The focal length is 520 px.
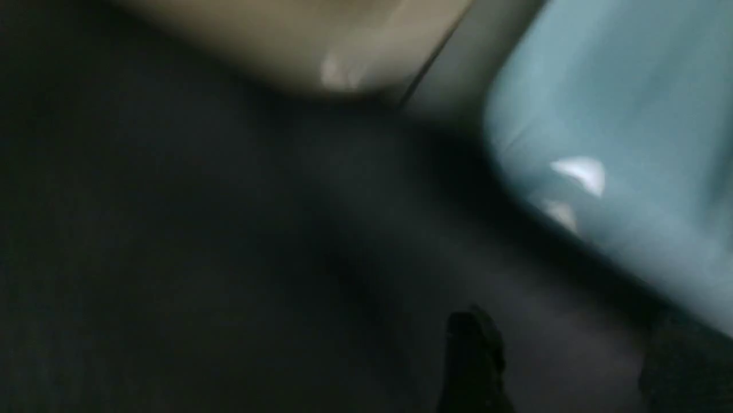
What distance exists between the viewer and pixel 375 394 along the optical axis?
21.7 cm

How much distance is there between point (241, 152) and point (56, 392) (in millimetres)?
121

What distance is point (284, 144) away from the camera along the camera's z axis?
21.3 cm

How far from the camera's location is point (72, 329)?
0.209 meters

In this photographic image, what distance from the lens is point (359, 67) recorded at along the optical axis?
0.697 feet

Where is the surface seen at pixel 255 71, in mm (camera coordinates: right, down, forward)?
(-49, -58, 211)

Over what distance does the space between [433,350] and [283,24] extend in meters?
0.147

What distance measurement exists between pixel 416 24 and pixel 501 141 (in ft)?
0.195

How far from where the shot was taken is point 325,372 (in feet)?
0.707

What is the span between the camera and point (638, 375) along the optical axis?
0.221 m

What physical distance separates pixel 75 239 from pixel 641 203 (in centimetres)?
23.2

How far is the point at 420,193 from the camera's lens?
216 mm

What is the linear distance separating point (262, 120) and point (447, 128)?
0.076 m

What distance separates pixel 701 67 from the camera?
8.67 inches

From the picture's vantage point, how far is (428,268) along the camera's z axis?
216 millimetres

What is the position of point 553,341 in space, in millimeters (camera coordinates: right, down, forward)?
(74, 53, 219)

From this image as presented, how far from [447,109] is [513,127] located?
0.094 ft

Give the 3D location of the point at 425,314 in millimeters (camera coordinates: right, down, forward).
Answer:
(20, 41, 216)
